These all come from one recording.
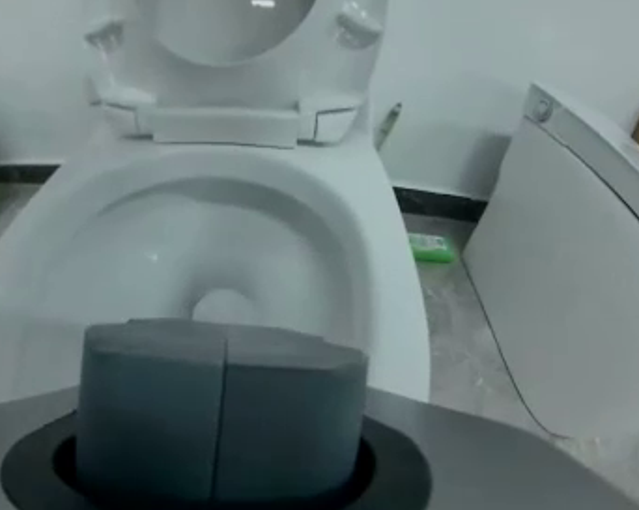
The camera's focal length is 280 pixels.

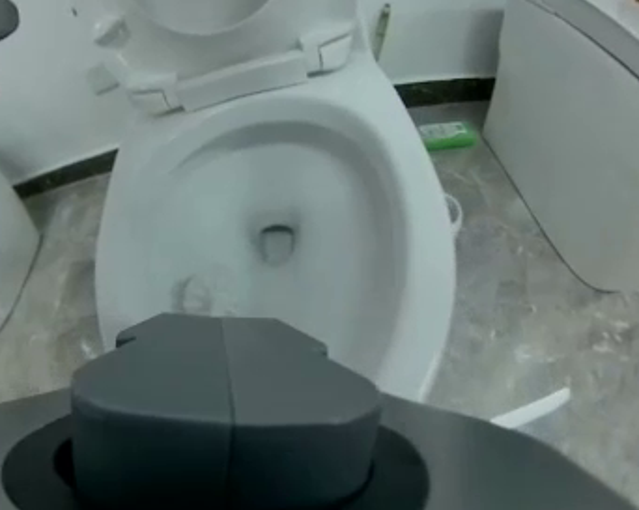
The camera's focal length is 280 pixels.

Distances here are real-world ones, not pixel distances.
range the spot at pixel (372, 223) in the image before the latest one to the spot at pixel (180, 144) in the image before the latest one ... 22.9 cm
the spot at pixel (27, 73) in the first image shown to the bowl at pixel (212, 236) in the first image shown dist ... 82.0 cm
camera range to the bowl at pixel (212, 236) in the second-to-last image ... 37.6 cm
